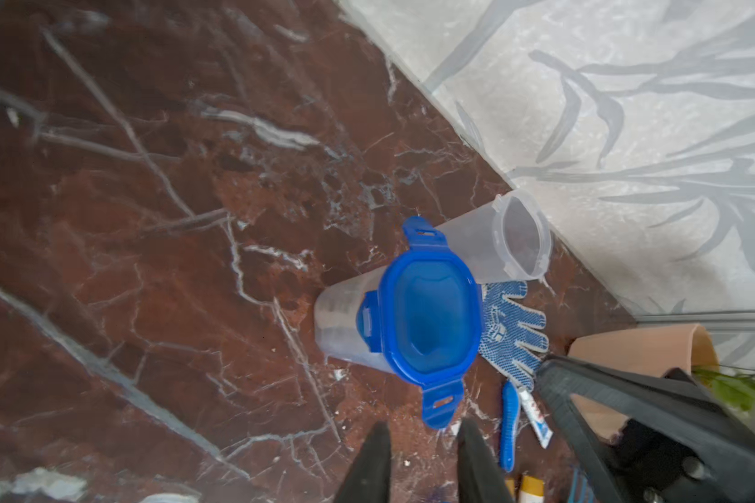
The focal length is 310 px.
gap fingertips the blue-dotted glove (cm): 39.3
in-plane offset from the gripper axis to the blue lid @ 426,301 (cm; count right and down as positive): (0.3, 2.2)
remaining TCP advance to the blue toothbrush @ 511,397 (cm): 24.2
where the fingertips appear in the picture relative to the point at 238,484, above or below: above
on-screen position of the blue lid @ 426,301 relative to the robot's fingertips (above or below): above
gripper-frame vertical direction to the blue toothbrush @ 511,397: down
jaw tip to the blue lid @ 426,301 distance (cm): 10.6
